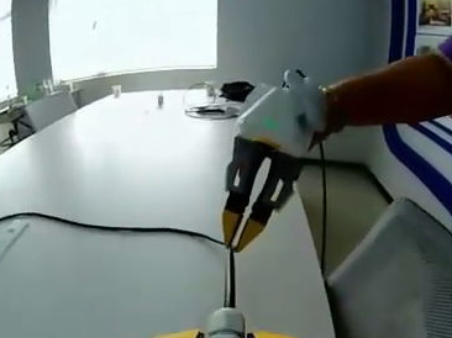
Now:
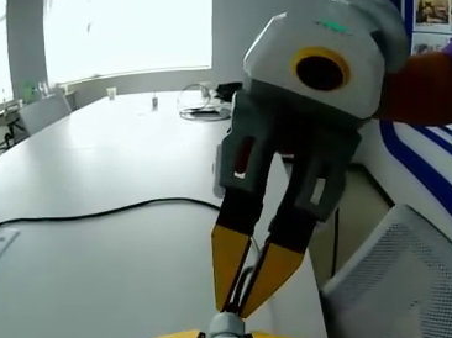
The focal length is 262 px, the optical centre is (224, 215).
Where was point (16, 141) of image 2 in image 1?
[21, 137]
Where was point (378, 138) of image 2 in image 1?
[380, 138]
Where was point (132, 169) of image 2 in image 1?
[139, 165]
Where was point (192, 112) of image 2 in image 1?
[197, 111]
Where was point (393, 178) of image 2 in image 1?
[393, 176]
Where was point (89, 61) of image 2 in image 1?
[94, 58]
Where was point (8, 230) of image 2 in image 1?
[17, 222]
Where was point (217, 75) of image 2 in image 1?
[222, 75]
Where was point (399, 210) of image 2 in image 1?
[400, 204]
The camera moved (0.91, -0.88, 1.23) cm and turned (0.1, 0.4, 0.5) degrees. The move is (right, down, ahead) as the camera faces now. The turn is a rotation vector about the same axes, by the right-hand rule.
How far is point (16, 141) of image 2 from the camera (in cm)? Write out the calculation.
In image 1: (21, 137)
Lens distortion: too large to triangulate
Estimated depth ≈ 234.2 cm
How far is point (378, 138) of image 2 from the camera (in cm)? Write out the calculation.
In image 1: (380, 138)
Lens distortion: too large to triangulate
Estimated depth ≈ 197.6 cm
